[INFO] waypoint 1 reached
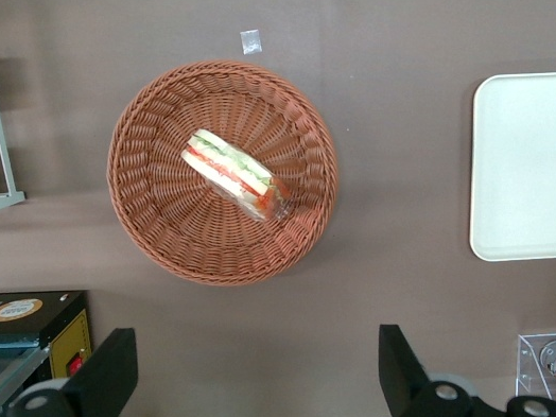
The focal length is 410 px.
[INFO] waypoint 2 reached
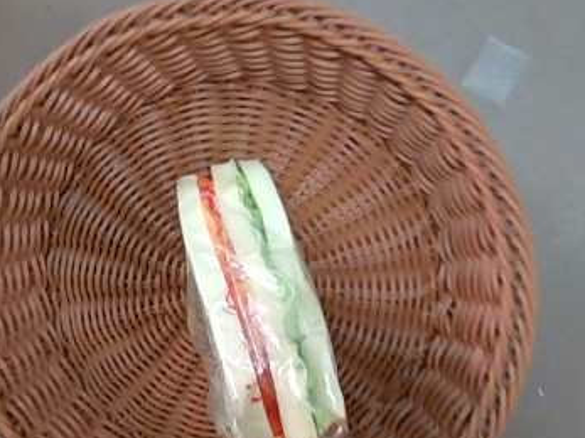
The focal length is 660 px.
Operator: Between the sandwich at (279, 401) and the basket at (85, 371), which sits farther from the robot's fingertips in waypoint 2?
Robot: the basket
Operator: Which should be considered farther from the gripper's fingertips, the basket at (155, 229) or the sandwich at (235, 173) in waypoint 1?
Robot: the basket
